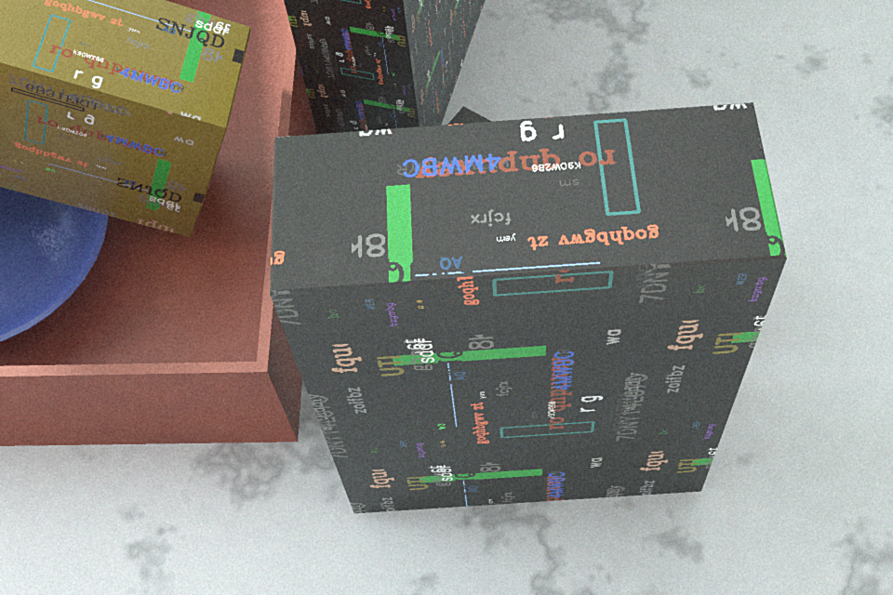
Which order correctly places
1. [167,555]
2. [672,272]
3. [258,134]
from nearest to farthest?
[672,272] < [167,555] < [258,134]

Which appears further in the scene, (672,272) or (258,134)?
(258,134)

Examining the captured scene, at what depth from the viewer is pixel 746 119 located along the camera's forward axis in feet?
1.246

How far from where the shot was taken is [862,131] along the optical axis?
619 millimetres

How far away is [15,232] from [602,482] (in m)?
0.322

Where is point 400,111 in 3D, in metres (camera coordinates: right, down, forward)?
(-0.022, -0.090, 0.583)

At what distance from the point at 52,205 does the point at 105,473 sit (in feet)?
0.492

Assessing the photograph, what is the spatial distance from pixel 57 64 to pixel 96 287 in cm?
13.3

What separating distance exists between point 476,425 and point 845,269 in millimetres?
230

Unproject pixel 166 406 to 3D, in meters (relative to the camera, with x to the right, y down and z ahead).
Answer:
(-0.121, 0.047, 0.520)

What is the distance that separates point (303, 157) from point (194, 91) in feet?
0.515

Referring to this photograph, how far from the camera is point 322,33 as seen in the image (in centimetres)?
54.8

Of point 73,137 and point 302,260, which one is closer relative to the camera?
point 302,260

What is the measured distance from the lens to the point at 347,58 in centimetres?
55.8

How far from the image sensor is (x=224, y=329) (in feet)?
1.908

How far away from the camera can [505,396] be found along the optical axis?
43.2 cm

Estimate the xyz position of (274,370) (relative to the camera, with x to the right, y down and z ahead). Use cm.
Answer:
(-7.2, 3.1, 50.4)

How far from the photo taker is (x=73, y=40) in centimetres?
51.0

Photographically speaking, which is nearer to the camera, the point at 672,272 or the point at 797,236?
the point at 672,272

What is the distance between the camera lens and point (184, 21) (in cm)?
53.5

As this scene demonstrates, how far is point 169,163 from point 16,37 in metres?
0.083

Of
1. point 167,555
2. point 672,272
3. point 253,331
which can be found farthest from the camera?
point 253,331

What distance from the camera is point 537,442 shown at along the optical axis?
47.2 centimetres
